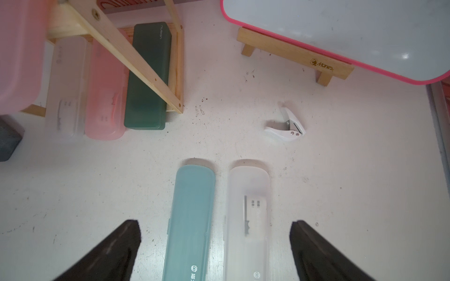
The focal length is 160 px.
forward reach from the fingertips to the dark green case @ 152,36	291 millimeters
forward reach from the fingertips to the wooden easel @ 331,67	213 millimeters
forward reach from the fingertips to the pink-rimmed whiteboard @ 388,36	193 millimeters
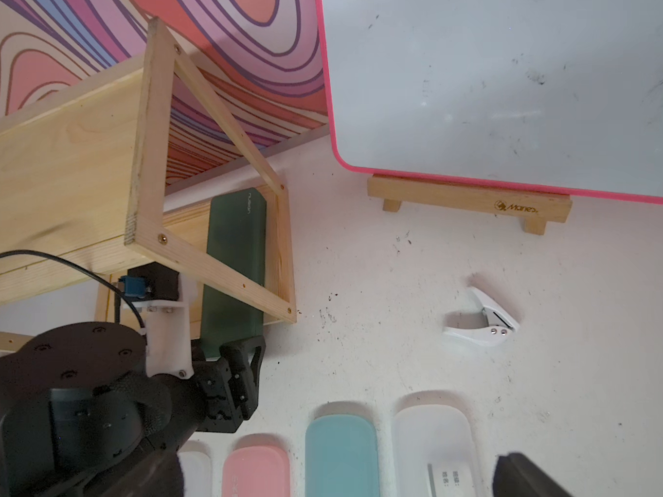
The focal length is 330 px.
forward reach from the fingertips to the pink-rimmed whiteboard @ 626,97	218 millimeters
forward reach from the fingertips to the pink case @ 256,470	170 millimeters
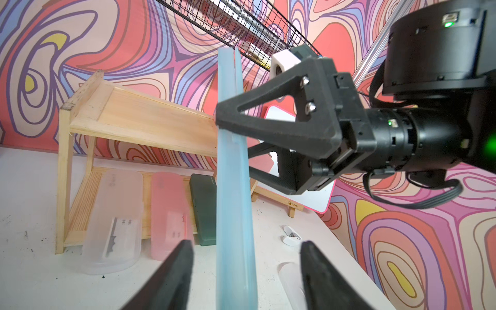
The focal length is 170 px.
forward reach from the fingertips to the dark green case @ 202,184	325 millimeters
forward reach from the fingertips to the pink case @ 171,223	190 millimeters
